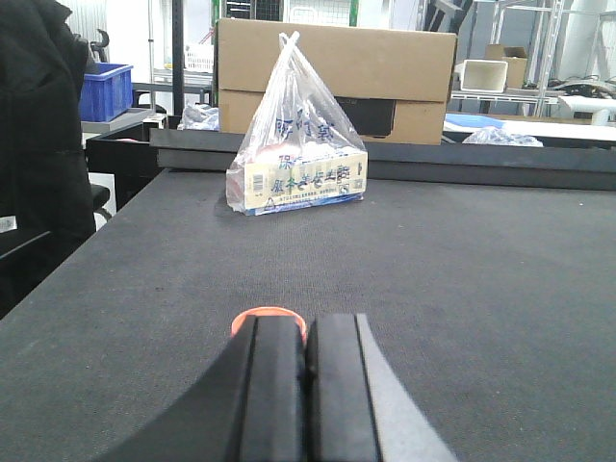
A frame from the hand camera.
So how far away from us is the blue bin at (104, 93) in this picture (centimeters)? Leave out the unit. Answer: 139.2
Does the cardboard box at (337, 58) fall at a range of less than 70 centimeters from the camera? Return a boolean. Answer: false
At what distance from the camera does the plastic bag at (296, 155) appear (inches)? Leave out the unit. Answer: 28.1
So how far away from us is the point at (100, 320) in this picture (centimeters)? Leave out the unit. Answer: 42.3
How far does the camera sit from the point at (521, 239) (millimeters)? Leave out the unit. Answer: 670
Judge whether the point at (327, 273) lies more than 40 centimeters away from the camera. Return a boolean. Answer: true
